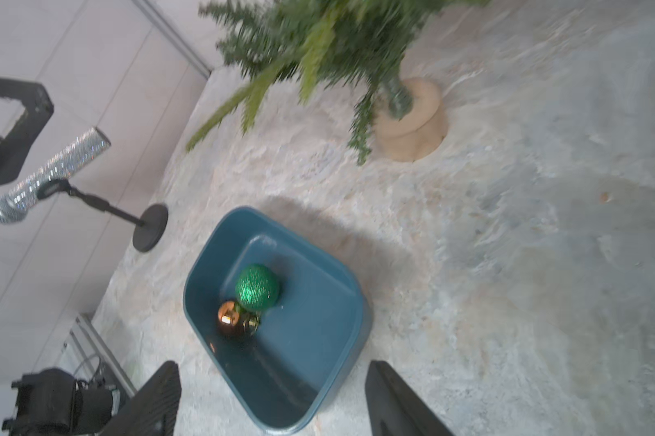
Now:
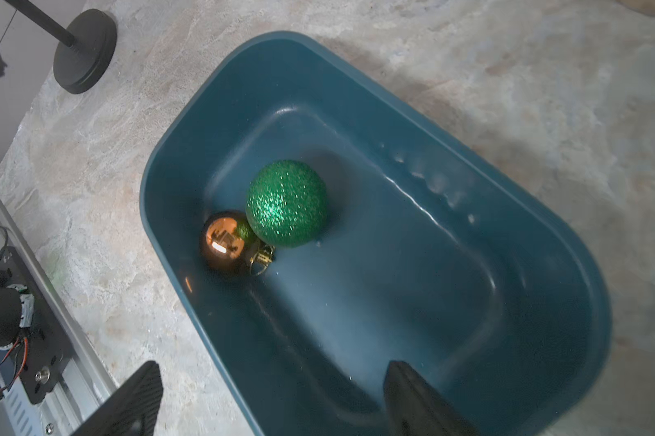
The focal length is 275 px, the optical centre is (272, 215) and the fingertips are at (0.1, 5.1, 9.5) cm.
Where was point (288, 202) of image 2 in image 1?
[256, 286]
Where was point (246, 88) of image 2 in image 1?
[233, 232]
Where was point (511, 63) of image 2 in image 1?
[353, 192]
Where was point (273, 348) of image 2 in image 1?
[264, 378]
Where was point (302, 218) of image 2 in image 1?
[264, 293]
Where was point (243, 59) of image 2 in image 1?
[227, 221]
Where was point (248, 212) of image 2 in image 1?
[237, 296]
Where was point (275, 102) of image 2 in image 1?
[249, 236]
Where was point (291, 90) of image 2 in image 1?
[255, 229]
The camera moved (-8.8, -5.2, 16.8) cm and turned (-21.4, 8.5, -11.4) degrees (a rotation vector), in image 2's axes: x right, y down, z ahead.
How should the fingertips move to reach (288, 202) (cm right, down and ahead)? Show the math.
Same point in image 1: (256, 286)
Lens distortion: small
Corrected for the turn = (256, 286) rotated by (21.4, -8.5, 11.4) degrees = (211, 174)
Parallax in x = 211 - 288 = -77 px
Pixels from centre = 211 - 272 = -61 px
Depth = (focal length · move right - pixels from centre · move ahead) / parallax = (275 · (-8.8) - (-61) · 16.8) / (-77) = (-2420 - (-1024.8)) / (-77) = -1395.2 / (-77) = 18.1 cm
Right of the camera = (x - centre x) · depth / focal length = (288 - 272) · 18.1 / 275 = 1.1 cm
Down from the camera = (y - centre y) · depth / focal length = (202 - 215) · 18.1 / 275 = -0.9 cm
Offset = (right, down, depth) - fingertips = (1.1, -0.9, 18.1) - (0.1, 5.1, 9.5) = (1.0, -6.0, 8.6) cm
Is that point where the fingertips would close? no
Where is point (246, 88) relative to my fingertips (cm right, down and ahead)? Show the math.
Same point in image 1: (233, 232)
Lens distortion: small
Corrected for the turn = (233, 232) rotated by (21.4, -8.5, 11.4) degrees = (195, 112)
Parallax in x = 195 - 246 = -51 px
Pixels from centre = 195 - 272 = -77 px
Depth = (focal length · move right - pixels from centre · move ahead) / parallax = (275 · (-8.8) - (-77) · 16.8) / (-51) = (-2420 - (-1293.6)) / (-51) = -1126.4 / (-51) = 22.1 cm
Right of the camera ≈ -2.1 cm
Down from the camera ≈ -9.6 cm
Offset = (right, down, depth) - fingertips = (-2.1, -9.6, 22.1) - (0.1, 5.1, 9.5) = (-2.2, -14.7, 12.6) cm
Is that point where the fingertips would close? no
